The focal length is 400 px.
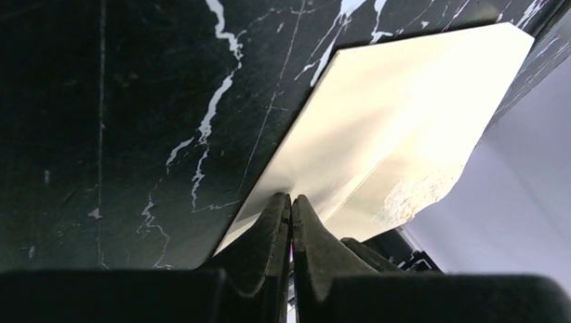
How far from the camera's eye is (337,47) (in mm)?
88

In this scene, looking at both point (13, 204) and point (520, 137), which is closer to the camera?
point (13, 204)

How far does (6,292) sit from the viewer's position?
3.3cm

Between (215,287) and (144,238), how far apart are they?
77mm

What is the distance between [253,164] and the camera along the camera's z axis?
0.366 ft

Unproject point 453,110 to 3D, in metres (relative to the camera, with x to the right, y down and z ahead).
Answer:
(0.086, -0.026, 0.203)

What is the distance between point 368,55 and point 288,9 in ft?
0.126

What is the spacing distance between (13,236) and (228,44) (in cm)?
4.9

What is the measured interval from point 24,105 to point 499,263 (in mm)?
833

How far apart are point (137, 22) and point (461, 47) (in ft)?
0.419

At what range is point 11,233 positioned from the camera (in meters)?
0.068

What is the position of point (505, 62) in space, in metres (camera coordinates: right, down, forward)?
(0.107, -0.048, 0.189)

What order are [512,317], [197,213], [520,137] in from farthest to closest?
1. [520,137]
2. [197,213]
3. [512,317]

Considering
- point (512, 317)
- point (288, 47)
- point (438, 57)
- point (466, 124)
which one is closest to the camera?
point (512, 317)

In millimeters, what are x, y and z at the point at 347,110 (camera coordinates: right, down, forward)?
(18, -15, 119)

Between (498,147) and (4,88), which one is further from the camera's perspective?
(498,147)

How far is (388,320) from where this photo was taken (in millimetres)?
31

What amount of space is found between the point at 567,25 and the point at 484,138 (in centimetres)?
43.5

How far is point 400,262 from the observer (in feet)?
1.654

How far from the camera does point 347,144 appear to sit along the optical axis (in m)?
0.146

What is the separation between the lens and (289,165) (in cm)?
12.6

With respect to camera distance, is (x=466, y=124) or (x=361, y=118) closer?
(x=361, y=118)

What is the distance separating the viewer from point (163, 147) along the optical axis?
0.249 feet
